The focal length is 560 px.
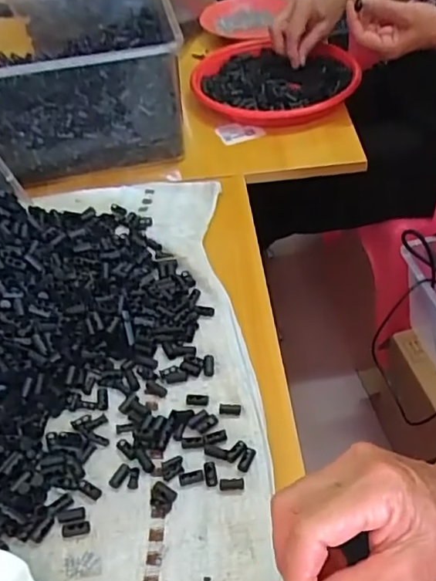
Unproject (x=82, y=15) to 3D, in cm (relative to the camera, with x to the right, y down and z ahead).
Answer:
(-19.8, -41.7, 96.8)

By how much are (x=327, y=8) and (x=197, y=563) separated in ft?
2.56

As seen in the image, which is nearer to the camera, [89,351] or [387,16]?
[89,351]

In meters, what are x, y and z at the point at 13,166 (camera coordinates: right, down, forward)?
(-0.236, -0.141, 0.735)

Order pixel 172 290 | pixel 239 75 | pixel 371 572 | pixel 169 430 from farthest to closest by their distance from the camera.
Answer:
pixel 239 75, pixel 172 290, pixel 169 430, pixel 371 572

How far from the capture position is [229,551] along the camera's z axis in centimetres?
38.2

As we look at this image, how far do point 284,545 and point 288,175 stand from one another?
1.729 ft

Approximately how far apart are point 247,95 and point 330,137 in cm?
13.0

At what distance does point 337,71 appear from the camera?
843 millimetres

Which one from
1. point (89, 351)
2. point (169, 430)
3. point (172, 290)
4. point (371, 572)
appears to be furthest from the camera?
point (172, 290)

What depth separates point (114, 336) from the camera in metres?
0.52

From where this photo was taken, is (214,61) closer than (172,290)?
No

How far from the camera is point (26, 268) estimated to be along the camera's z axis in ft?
1.80

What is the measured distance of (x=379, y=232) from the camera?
90.9 centimetres

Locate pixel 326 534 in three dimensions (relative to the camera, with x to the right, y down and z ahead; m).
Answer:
(0.051, 0.115, 0.248)

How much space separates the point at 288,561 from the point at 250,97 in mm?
672

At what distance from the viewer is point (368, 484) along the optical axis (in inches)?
9.89

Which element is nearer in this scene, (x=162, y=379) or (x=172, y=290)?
(x=162, y=379)

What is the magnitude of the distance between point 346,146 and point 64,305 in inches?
18.36

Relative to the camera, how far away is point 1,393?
48.6 centimetres

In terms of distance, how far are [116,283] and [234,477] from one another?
0.23 m

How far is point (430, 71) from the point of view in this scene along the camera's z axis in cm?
85.1

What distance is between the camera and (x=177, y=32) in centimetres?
66.8
